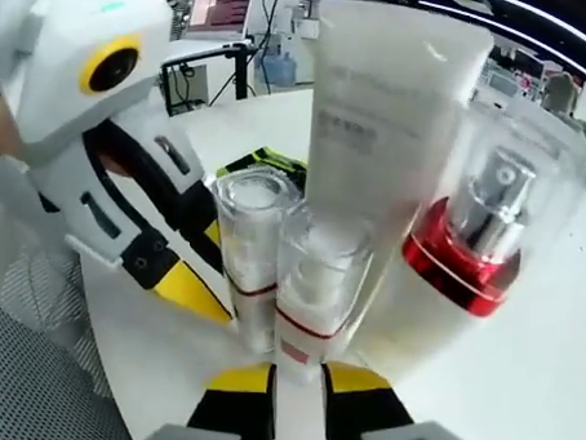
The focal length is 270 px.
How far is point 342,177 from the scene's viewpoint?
96 millimetres

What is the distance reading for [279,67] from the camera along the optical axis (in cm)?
300.0

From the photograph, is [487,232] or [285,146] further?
[285,146]

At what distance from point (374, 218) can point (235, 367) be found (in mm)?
133

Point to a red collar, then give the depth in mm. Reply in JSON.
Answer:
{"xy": [457, 265], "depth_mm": 63}

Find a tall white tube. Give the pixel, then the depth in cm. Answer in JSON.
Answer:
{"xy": [389, 127], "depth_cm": 7.6}

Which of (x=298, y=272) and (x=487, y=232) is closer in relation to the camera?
(x=487, y=232)

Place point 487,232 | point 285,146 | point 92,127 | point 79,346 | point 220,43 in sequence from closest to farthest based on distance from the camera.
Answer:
1. point 487,232
2. point 92,127
3. point 79,346
4. point 285,146
5. point 220,43

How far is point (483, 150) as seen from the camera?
0.178 feet

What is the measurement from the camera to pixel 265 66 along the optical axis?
303.0 cm

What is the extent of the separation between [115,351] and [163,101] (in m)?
0.172

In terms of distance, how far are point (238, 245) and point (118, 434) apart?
0.536 feet

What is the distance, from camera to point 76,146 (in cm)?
9.5

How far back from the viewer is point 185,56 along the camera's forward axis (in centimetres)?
42.5

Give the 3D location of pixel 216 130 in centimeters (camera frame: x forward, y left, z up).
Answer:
(41.9, 12.6, 14.8)

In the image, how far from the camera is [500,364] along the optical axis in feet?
0.493

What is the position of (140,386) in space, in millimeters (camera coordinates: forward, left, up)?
(135, 104, -108)

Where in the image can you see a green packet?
(278, 164)

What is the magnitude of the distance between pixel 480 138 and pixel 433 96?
18 millimetres

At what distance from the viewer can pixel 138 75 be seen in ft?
0.318
